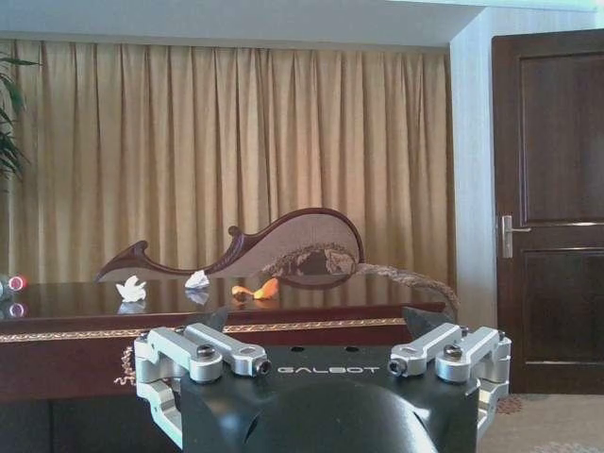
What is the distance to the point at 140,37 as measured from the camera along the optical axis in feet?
8.454

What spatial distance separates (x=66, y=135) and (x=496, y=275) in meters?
3.025

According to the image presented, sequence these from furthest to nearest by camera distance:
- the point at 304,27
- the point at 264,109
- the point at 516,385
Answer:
the point at 264,109, the point at 304,27, the point at 516,385

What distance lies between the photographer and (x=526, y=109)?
2053 millimetres

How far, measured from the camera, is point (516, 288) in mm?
2049

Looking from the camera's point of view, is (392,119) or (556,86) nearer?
(556,86)

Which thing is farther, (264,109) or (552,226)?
(264,109)

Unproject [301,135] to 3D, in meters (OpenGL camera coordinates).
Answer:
(0.023, 0.734, -2.897)

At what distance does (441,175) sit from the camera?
3003 millimetres

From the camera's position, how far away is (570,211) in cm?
202.2

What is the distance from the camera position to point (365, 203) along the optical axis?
2.936m

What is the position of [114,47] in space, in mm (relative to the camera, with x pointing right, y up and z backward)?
(-1362, 1344, -2707)

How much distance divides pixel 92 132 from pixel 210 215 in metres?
1.056

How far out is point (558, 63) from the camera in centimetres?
204.4

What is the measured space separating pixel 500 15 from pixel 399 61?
0.873 m

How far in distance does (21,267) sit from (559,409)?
11.299 feet

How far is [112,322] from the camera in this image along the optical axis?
0.671 meters

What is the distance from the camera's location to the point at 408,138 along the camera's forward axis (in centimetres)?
297.1

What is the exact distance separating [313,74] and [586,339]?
8.201 feet

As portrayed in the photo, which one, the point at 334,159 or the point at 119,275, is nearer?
the point at 119,275

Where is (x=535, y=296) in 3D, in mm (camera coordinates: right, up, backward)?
(1316, -377, -2037)

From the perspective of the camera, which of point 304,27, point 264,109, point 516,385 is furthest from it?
point 264,109

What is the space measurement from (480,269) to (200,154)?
6.865ft
